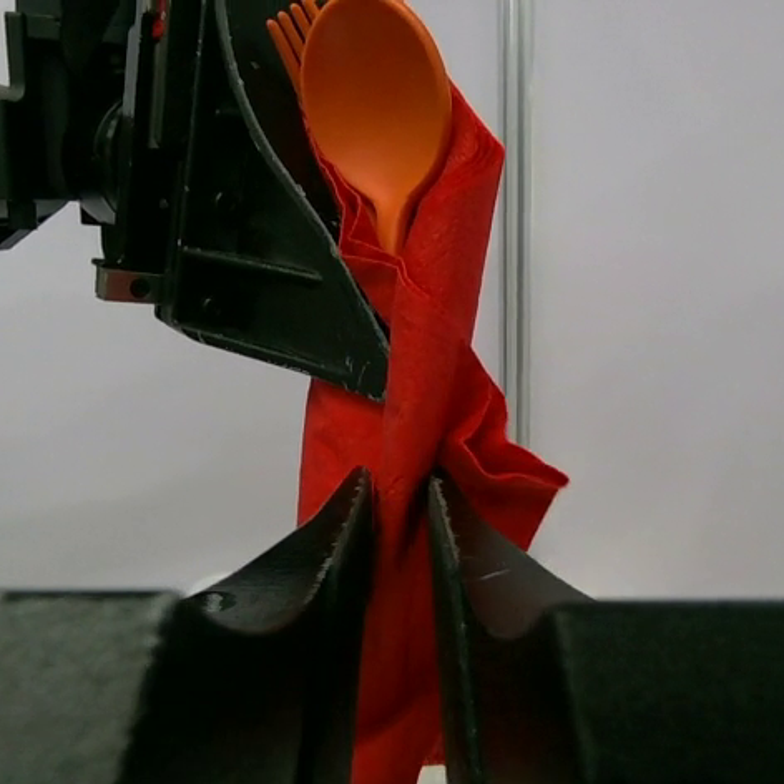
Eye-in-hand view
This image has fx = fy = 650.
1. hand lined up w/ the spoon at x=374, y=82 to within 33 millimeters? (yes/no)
No
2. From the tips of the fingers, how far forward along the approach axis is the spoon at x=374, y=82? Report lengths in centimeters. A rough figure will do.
About 7 centimeters
